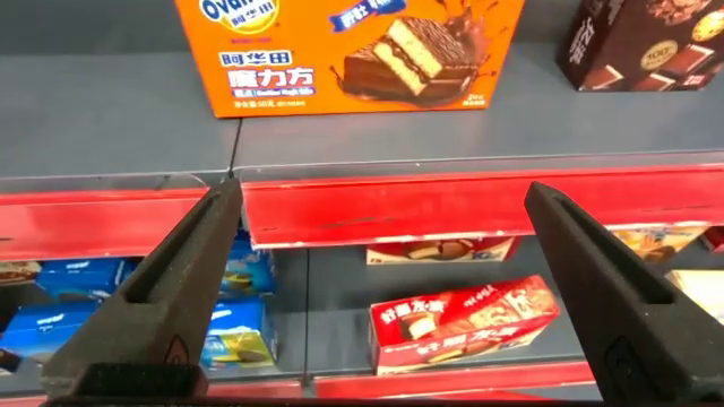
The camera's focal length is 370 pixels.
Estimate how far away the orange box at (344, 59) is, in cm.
21.7
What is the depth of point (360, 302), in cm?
56.8
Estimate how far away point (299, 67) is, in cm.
21.7
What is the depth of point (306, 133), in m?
0.233
